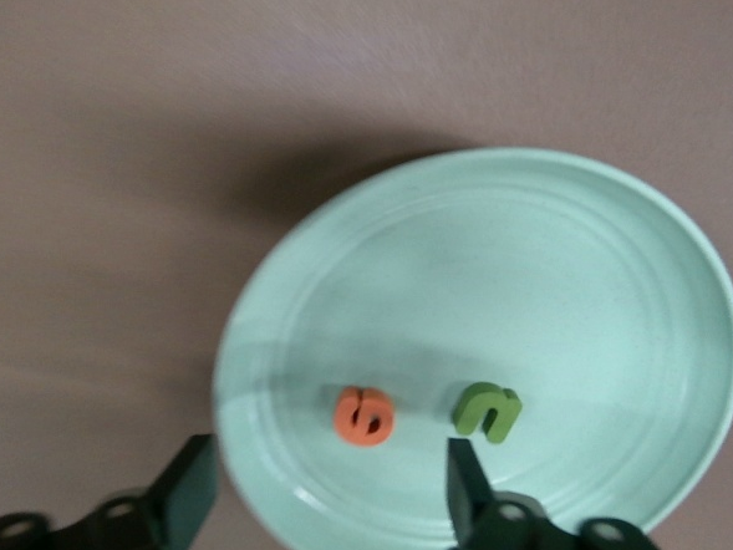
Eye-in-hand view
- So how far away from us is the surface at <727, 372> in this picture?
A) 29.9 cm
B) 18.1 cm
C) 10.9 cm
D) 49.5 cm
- B
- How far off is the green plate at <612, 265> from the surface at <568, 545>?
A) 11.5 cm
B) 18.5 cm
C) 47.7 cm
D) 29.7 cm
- A
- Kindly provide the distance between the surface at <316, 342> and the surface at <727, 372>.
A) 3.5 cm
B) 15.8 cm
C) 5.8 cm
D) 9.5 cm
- B
